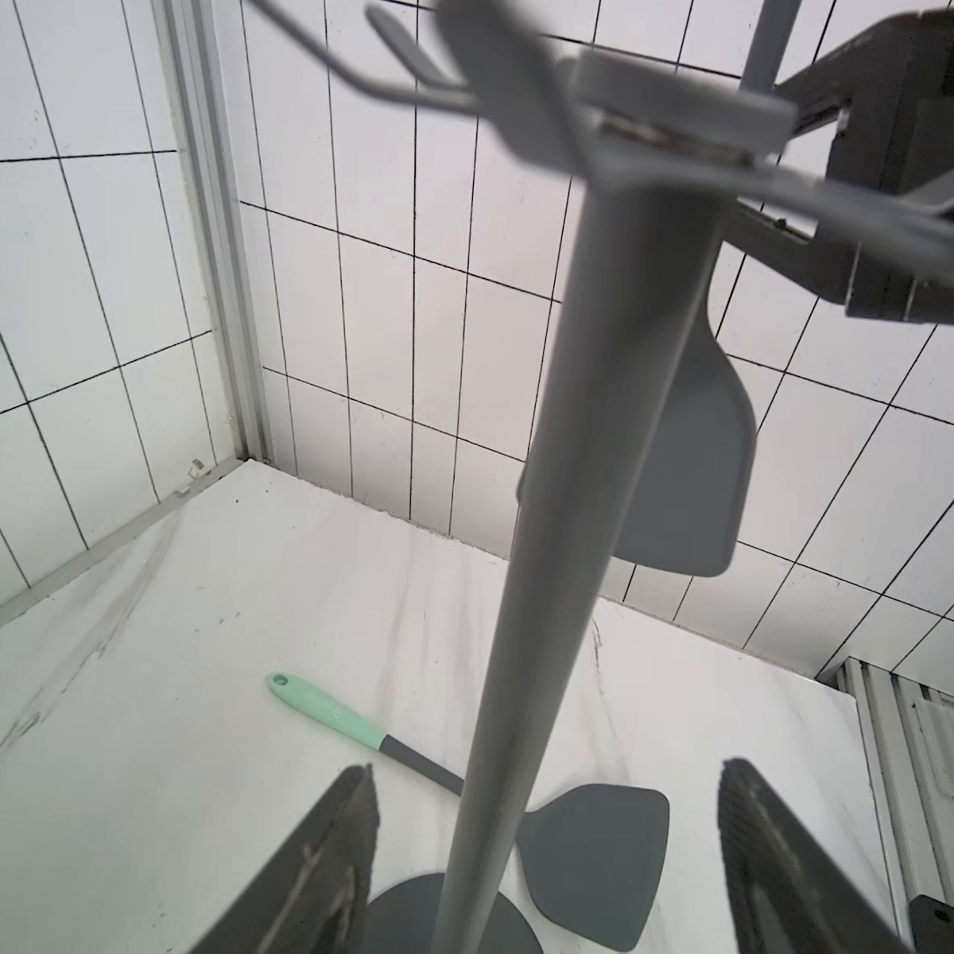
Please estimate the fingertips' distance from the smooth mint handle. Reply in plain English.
The Euclidean distance from the gripper fingertips to the smooth mint handle is 376 mm.
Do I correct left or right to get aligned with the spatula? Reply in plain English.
From the hand's current position, the spatula is to the right.
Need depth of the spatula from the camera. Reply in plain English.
The scene depth at the spatula is 360 mm.
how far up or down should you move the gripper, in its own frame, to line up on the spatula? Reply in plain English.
From the hand camera's perspective, the spatula is offset from the gripper centerline by 277 mm down.
